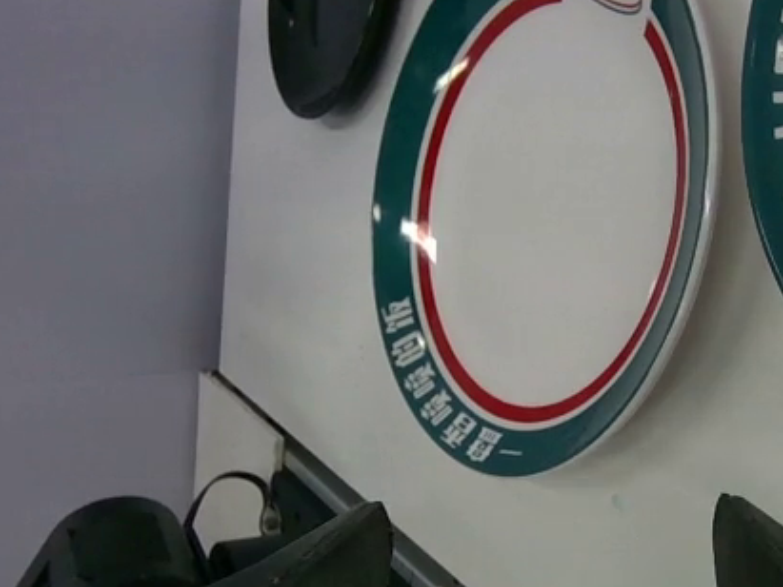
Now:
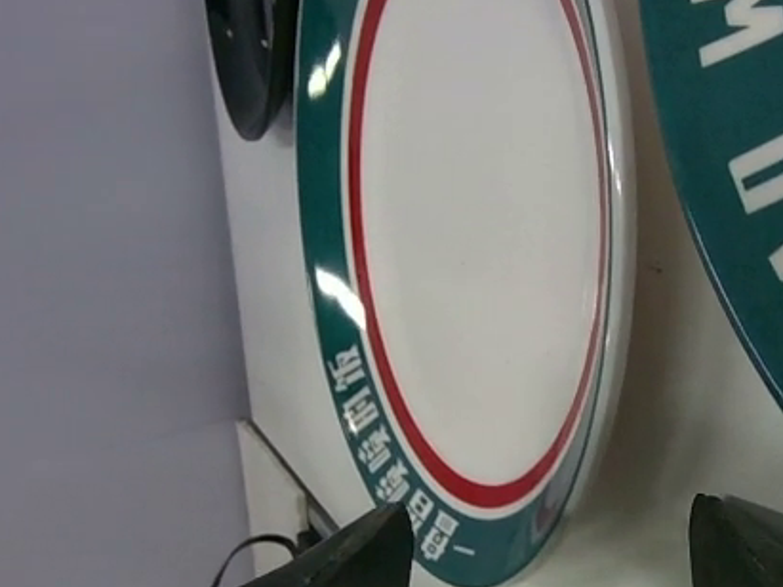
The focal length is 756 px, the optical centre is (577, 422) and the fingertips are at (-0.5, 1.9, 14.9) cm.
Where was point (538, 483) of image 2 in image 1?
[580, 404]
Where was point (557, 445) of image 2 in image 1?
[604, 376]
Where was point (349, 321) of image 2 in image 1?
[406, 277]
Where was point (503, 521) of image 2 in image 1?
[544, 431]
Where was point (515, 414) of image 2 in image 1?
[560, 355]
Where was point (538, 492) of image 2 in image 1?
[579, 411]
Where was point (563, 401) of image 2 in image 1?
[613, 345]
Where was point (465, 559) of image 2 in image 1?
[509, 458]
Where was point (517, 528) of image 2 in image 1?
[558, 437]
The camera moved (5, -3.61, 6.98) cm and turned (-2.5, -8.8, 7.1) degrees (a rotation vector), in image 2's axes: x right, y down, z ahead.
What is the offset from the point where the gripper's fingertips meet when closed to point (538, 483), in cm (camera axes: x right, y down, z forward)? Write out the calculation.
In image 1: (580, 404)
Lens distortion: small
Without the rotation = (580, 404) rotated by (2.5, 8.8, -7.1) degrees = (693, 363)
Shift in x = 693 - 538 = 155 px
Pixels from centre = 693 - 577 = 116 px
Depth = (focal length * move right - pixels from centre * move ahead) / shift = (756 * 5 - 116 * 6.98) / 155 = (3780 - 809.68) / 155 = 2970.32 / 155 = 19.2 cm
Right of the camera = (x - centre x) * depth / focal length = (538 - 577) * 19.2 / 756 = -1.0 cm
Down from the camera = (y - centre y) * depth / focal length = (483 - 422) * 19.2 / 756 = 1.5 cm
From the fingertips = (right, down, depth) - fingertips = (-1.0, 1.5, 19.2) - (-0.5, 1.9, 14.9) = (-0.5, -0.4, 4.3) cm
Is that point where the fingertips would close? no
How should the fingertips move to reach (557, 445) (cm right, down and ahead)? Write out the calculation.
In image 1: (604, 376)
Lens distortion: small
Without the rotation = (604, 376) rotated by (2.5, 8.8, -7.1) degrees = (714, 331)
Shift in x = 714 - 557 = 157 px
Pixels from centre = 714 - 577 = 137 px
Depth = (focal length * move right - pixels from centre * move ahead) / shift = (756 * 5 - 137 * 6.98) / 157 = (3780 - 956.26) / 157 = 2823.74 / 157 = 18.0 cm
Right of the camera = (x - centre x) * depth / focal length = (557 - 577) * 18.0 / 756 = -0.5 cm
Down from the camera = (y - centre y) * depth / focal length = (445 - 422) * 18.0 / 756 = 0.5 cm
From the fingertips = (right, down, depth) - fingertips = (-0.5, 0.5, 18.0) - (-0.5, 1.9, 14.9) = (0.0, -1.4, 3.1) cm
Is that point where the fingertips would close? no
